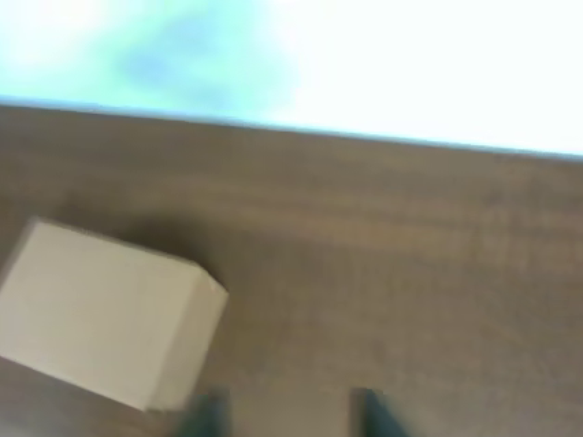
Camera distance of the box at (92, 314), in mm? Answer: Roughly 422 mm from the viewpoint.
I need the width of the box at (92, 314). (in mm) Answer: Somewhere near 138 mm.
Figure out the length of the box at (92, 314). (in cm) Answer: It measures roughly 22.5 cm.
